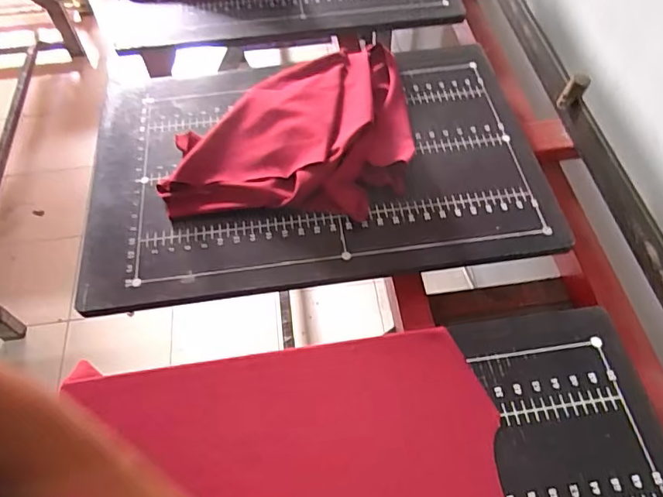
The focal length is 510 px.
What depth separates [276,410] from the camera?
0.523m

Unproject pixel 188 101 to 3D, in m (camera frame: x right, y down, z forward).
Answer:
(-0.225, -0.231, 0.807)

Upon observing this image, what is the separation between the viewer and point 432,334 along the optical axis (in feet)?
1.838

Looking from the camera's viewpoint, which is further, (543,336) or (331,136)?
(331,136)

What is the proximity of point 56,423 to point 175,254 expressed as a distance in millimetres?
327

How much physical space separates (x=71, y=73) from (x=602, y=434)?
108.13 inches

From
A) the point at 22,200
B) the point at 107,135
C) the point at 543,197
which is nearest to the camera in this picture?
the point at 543,197

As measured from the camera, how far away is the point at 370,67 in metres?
0.805

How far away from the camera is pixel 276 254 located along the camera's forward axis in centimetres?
62.8

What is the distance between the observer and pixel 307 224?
0.650m

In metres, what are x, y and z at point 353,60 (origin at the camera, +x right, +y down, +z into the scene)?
(0.035, -0.301, 0.822)

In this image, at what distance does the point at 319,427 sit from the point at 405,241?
24.9cm

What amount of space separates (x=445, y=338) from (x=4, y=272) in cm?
172.3

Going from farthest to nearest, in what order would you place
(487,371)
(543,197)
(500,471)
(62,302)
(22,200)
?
1. (22,200)
2. (62,302)
3. (543,197)
4. (487,371)
5. (500,471)

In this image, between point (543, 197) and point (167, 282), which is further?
point (543, 197)

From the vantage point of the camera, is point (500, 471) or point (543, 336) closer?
point (500, 471)

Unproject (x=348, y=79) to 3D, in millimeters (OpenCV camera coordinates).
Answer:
(25, -256, 774)

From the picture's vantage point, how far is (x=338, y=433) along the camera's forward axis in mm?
507

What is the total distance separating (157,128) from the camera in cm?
76.4

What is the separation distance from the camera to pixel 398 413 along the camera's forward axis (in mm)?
509

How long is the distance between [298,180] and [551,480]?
42.6cm

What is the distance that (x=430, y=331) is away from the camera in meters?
0.563

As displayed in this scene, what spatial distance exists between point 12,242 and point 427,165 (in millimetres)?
1661
